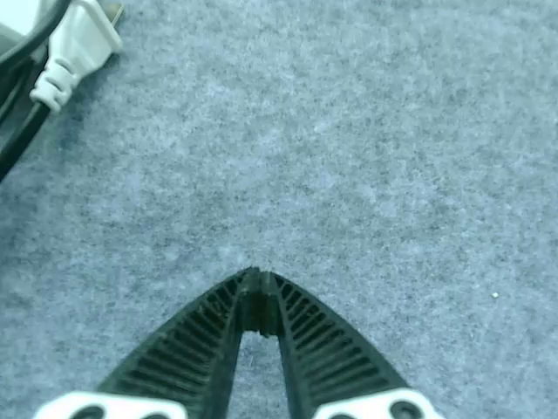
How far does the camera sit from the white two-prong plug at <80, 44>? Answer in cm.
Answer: 13.4 cm
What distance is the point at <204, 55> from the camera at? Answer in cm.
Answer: 15.4 cm
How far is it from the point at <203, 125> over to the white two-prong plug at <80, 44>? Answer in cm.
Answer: 4.8 cm
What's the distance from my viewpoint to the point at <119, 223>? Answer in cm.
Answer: 14.2 cm
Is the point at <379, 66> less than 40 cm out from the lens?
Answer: yes
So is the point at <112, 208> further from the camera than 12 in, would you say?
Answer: no
